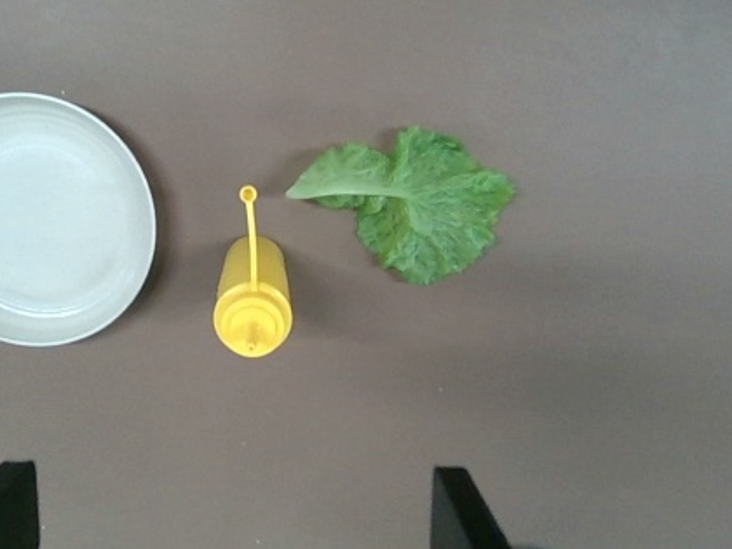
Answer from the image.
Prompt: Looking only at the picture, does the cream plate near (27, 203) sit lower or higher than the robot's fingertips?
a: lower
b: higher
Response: b

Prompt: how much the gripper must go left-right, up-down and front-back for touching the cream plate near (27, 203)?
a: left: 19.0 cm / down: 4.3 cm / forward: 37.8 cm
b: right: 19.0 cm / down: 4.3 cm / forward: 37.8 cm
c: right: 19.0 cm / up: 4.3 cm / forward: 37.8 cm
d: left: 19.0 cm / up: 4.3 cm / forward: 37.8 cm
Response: d

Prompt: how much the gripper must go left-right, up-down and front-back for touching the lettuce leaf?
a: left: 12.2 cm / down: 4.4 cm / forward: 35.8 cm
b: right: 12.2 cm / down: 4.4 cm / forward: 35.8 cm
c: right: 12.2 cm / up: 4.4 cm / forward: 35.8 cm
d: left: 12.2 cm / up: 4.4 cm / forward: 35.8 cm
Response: c

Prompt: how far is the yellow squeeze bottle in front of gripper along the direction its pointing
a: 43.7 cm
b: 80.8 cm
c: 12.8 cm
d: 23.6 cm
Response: d

